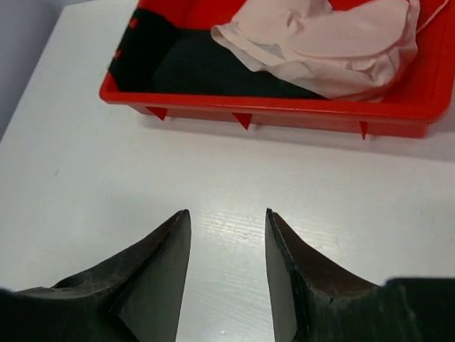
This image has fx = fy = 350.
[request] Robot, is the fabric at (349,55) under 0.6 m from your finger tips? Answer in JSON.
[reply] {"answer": true}
